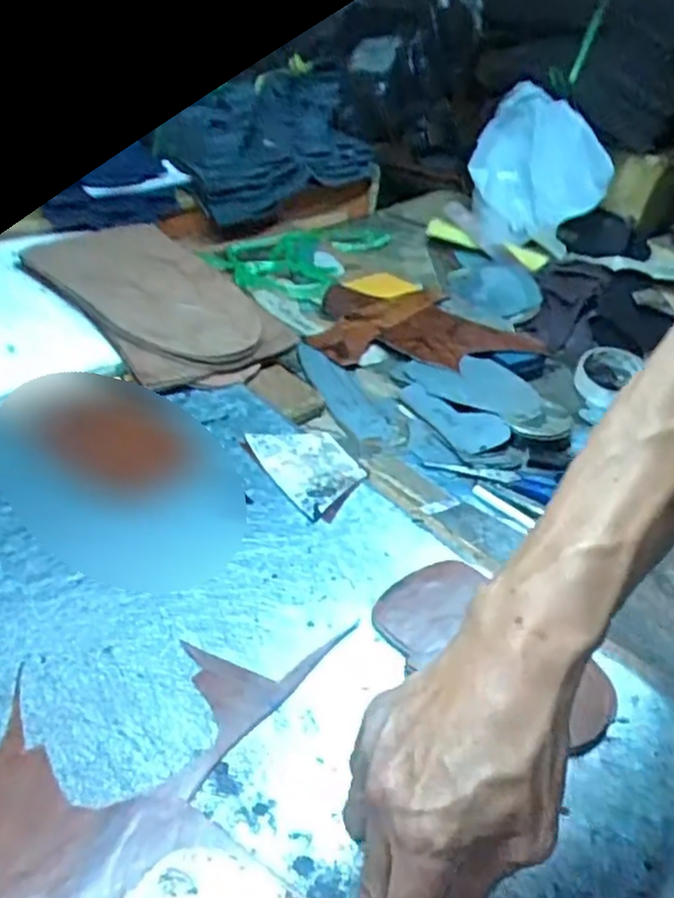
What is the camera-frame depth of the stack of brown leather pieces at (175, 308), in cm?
78.4
